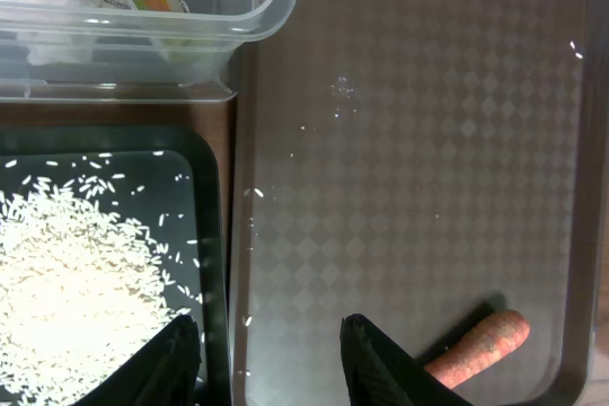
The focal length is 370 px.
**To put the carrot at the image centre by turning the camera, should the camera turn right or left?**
right

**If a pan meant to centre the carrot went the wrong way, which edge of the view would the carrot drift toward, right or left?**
right

